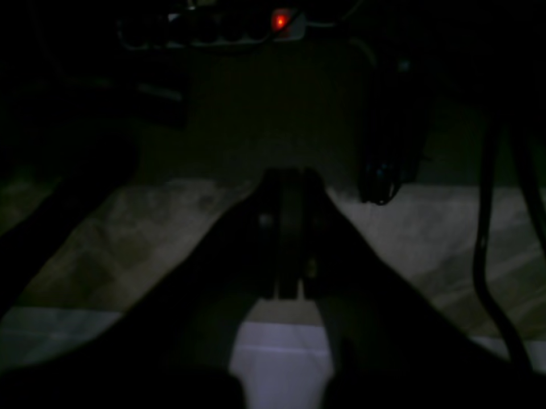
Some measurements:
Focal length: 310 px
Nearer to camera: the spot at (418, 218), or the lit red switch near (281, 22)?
The lit red switch near (281, 22)
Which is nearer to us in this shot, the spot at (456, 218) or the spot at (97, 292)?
The spot at (456, 218)
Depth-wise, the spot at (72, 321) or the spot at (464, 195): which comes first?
The spot at (464, 195)
